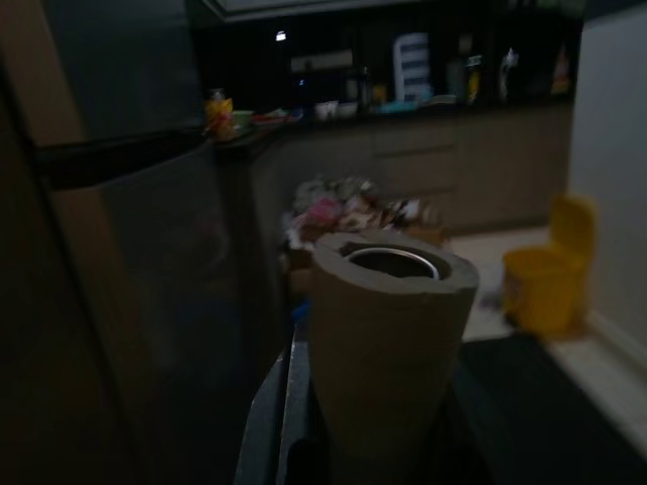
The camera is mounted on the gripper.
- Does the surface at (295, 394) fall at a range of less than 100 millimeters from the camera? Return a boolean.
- true
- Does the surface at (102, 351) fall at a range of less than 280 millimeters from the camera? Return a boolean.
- false
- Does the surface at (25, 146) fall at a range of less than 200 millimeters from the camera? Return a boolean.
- false
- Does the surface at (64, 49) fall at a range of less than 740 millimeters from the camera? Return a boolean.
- true
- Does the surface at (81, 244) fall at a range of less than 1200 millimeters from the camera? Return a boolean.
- true
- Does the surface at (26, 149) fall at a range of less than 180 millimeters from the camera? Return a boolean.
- false
